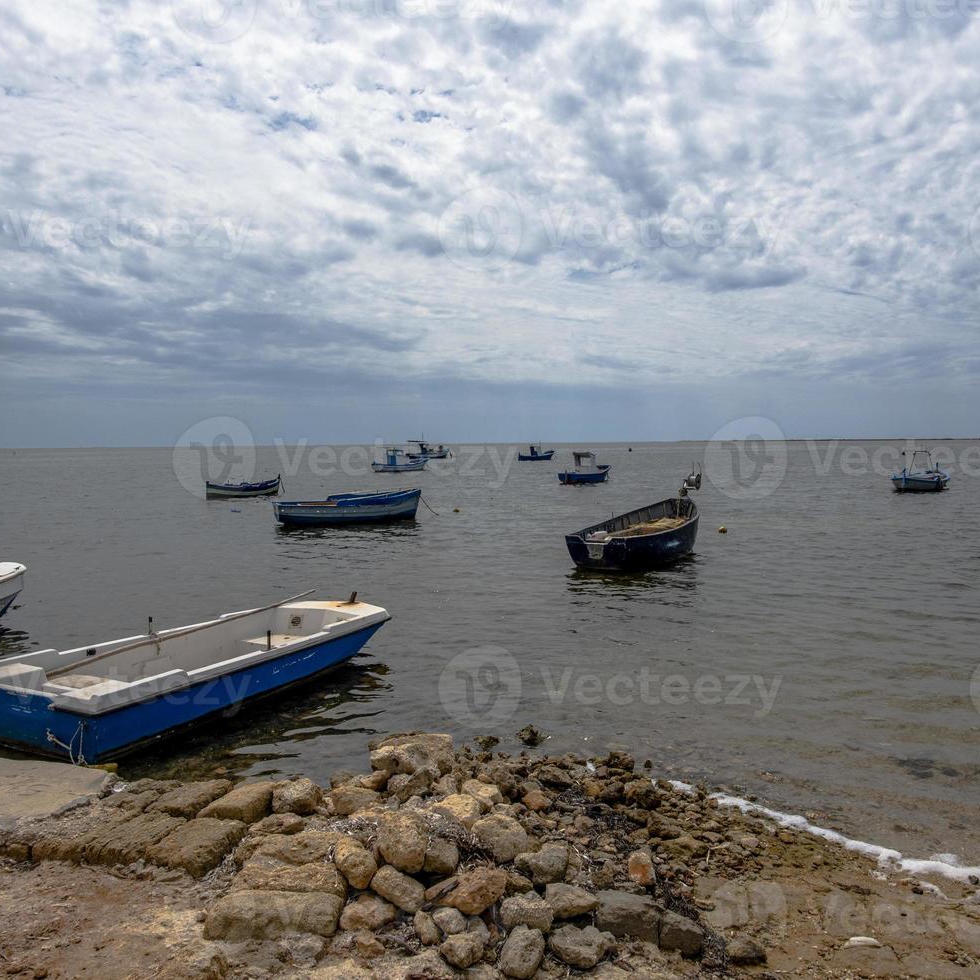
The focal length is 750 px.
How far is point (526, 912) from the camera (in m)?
5.277
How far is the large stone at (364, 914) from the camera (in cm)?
516.8
